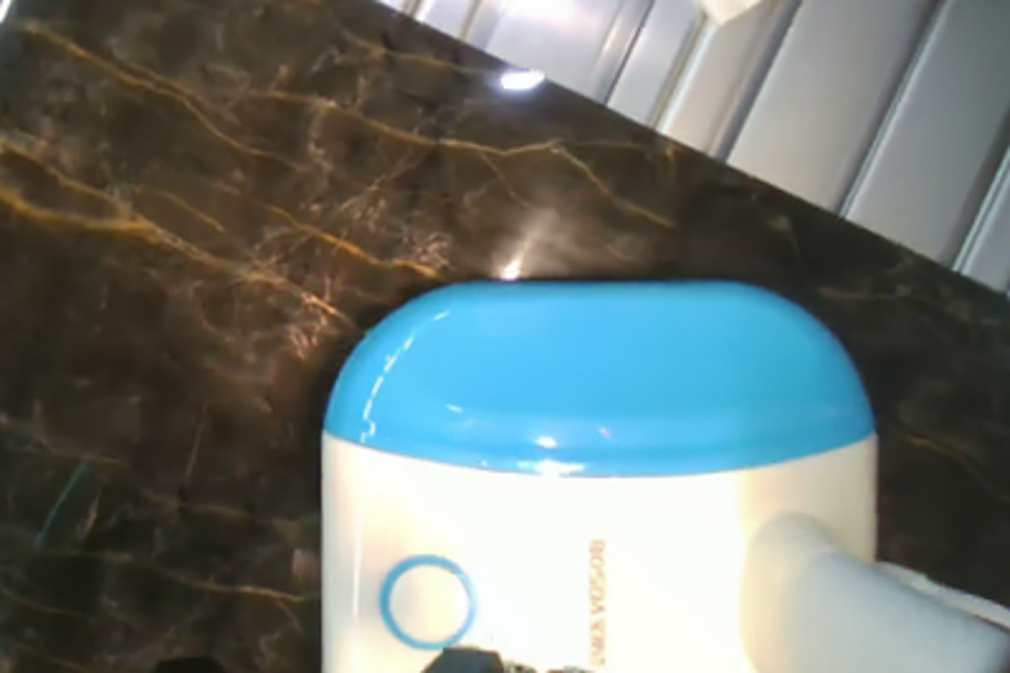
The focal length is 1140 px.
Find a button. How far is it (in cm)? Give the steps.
Position in the image: (429, 600)
Opposite edges: (380, 602), (474, 602)
Apparent size = 474 - 380 = 94 px
Real size ≈ 2.6 cm
Distance from the camera = focal length * real size / apparent size = 1140 * 2.6 / 94 = 31.5 cm
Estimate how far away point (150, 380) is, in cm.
33.6
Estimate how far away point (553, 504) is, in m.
0.315
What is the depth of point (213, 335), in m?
0.337
